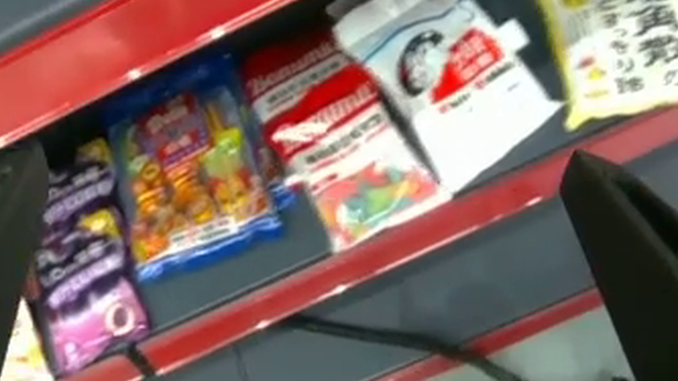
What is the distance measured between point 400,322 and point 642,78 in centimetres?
51.7

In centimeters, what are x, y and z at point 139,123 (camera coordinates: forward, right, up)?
(74.6, -22.7, 7.5)

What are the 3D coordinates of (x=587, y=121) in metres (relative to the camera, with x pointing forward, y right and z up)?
(0.682, 0.235, 0.065)

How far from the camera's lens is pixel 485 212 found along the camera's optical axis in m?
0.69

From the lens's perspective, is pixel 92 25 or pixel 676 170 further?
pixel 676 170

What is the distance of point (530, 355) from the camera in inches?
42.60

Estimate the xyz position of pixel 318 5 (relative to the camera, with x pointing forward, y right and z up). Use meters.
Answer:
(0.792, -0.026, 0.214)

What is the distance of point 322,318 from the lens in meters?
1.06

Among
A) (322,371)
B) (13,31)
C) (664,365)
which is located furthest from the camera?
(322,371)

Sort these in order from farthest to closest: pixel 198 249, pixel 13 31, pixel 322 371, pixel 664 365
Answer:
pixel 322 371 > pixel 198 249 > pixel 13 31 > pixel 664 365

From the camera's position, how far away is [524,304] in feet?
3.36

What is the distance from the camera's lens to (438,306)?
104.1 cm

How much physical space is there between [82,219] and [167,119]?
0.491 ft

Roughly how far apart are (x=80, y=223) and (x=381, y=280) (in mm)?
499

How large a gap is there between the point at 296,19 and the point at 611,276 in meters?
0.71

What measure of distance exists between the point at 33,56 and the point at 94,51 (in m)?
0.03

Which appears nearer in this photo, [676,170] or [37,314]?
[37,314]

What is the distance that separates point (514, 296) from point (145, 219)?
1.901 feet

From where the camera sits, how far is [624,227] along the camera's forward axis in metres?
0.12

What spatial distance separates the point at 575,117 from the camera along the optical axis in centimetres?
67.6

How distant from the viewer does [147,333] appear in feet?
2.23

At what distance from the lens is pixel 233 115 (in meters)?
0.73

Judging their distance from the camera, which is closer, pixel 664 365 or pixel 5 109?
pixel 664 365
